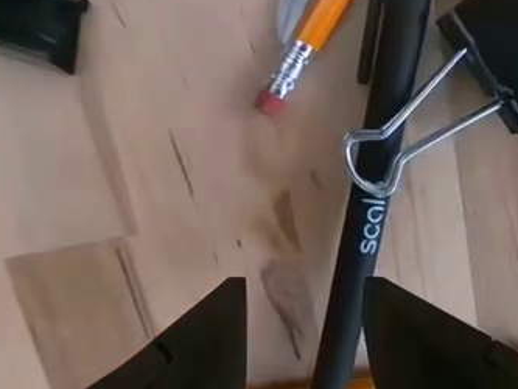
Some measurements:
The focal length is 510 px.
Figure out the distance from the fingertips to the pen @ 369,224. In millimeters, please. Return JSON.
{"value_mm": 26}

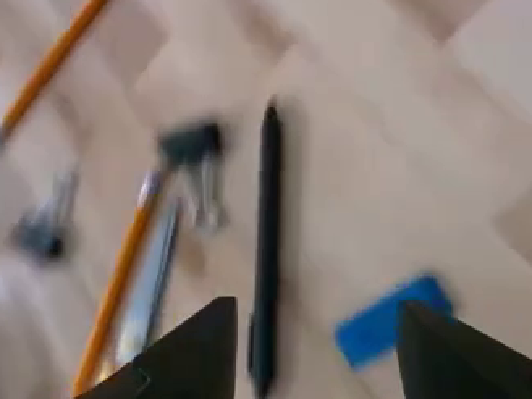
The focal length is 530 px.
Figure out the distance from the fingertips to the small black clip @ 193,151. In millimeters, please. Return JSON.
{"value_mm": 183}

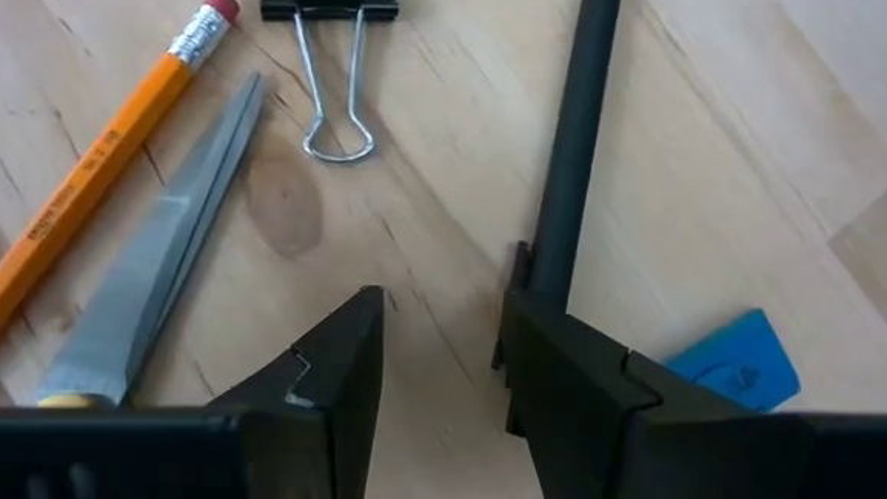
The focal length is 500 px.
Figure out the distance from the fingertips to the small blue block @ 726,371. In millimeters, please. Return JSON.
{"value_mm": 66}

